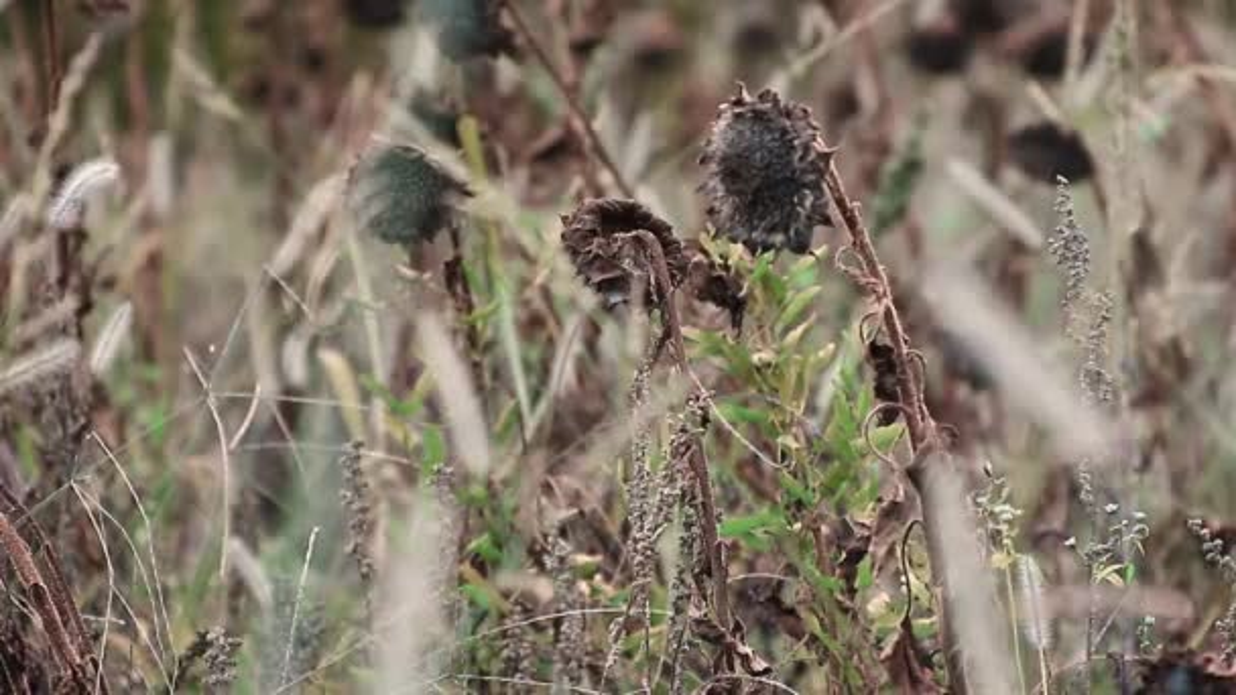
Let's figure out how wide the brown seed pod at (765, 173) is. Answer in m. Round it. Answer in JSON.
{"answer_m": 0.1}
How far is the dry plant stalk at (905, 389) from me, looking through this camera, in m? Round it. Answer in JSON.
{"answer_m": 2.4}
Depth of the brown seed pod at (765, 173) from the viewer, in m? Round it. Answer in JSON.
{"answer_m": 2.4}
Find the real distance, not the image one, between the brown seed pod at (765, 173) and the dry plant stalk at (905, 389). Answer in m. Round it. Answer in JSON.
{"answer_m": 0.2}
